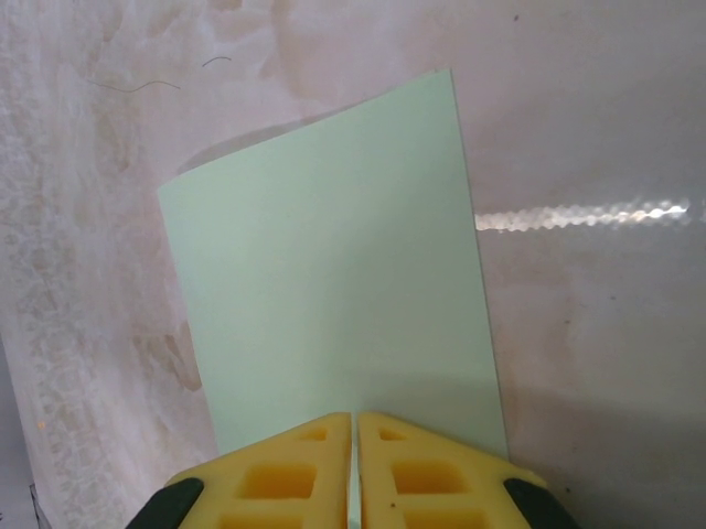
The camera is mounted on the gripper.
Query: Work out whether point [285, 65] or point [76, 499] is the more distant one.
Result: point [76, 499]
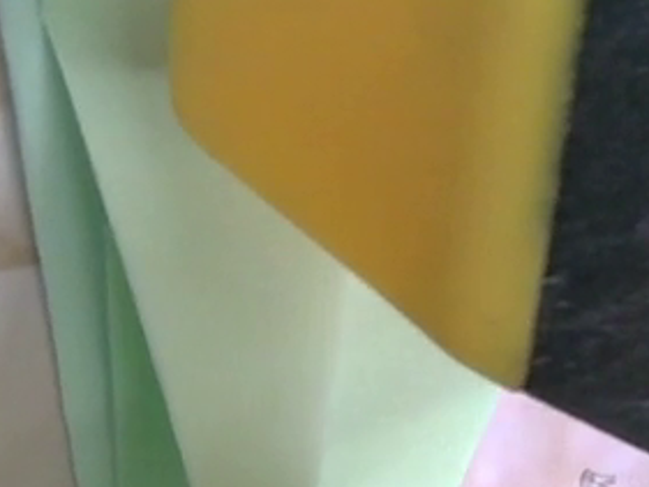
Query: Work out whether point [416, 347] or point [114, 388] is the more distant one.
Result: point [416, 347]
